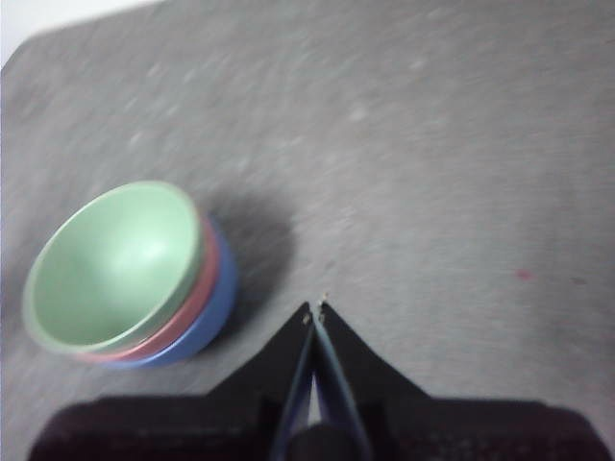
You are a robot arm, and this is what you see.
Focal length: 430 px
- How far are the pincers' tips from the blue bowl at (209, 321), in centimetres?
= 22.1
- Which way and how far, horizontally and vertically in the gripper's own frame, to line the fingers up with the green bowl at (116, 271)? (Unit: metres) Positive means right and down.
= (-0.182, 0.109)
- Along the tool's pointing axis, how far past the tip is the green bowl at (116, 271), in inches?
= 9.6
